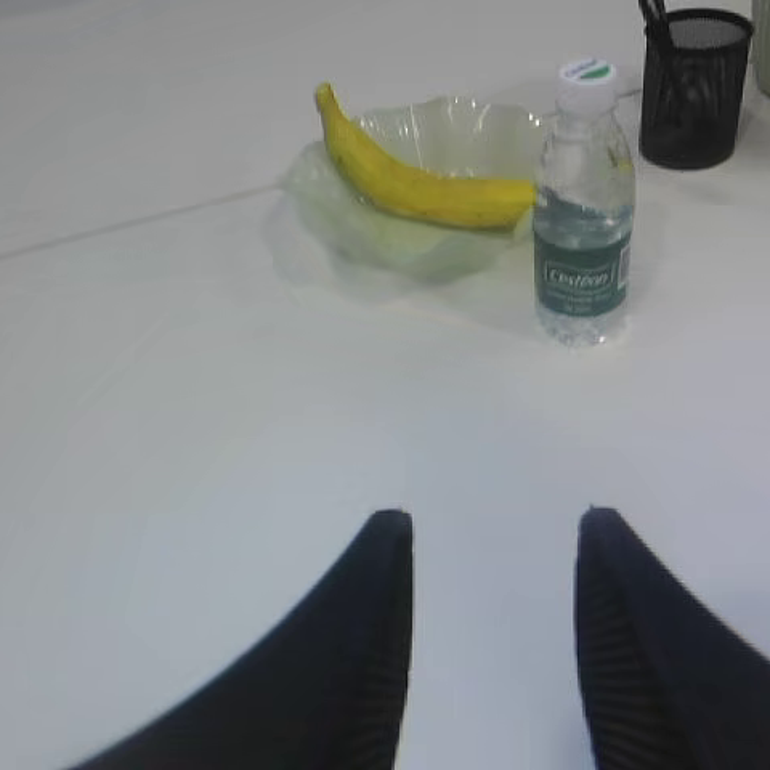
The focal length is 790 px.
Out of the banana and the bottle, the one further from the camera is the banana.
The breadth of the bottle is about 5.3 cm.
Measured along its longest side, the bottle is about 17.6 cm.
